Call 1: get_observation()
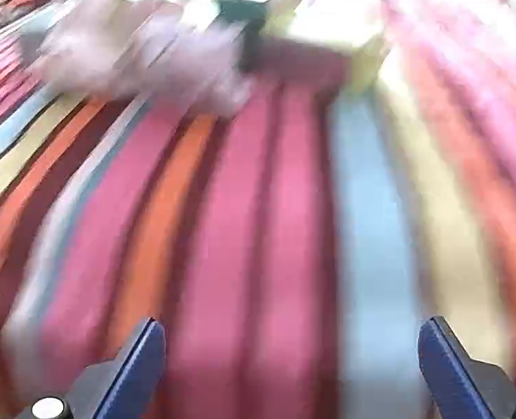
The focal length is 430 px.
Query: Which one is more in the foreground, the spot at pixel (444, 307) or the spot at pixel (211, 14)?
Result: The spot at pixel (444, 307)
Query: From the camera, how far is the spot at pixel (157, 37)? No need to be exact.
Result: 10 inches
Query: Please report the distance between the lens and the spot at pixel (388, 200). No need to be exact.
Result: 8 inches
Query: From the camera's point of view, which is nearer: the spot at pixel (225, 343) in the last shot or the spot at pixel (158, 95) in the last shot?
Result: The spot at pixel (225, 343) in the last shot
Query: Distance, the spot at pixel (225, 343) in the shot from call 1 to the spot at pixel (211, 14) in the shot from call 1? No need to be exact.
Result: 10 inches
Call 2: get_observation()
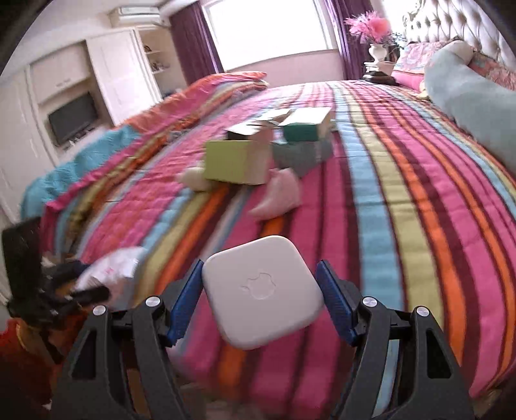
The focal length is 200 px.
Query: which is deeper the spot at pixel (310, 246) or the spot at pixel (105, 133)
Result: The spot at pixel (105, 133)
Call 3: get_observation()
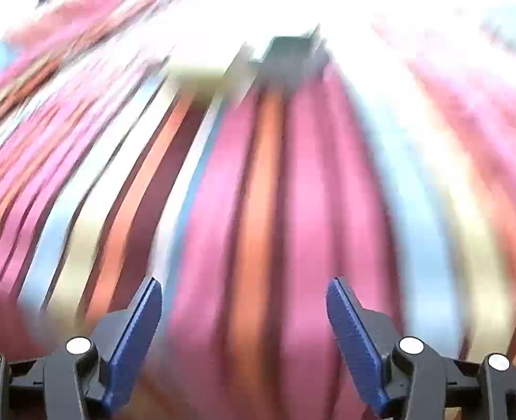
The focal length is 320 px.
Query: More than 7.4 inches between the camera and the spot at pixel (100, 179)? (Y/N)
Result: Y
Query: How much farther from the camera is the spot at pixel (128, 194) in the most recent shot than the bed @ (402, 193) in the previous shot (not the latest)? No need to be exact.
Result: 2 inches
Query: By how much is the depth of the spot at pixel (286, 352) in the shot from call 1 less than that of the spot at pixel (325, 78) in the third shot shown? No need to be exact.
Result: 7 inches
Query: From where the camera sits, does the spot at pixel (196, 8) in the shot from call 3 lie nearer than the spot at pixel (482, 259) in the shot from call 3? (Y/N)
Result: N
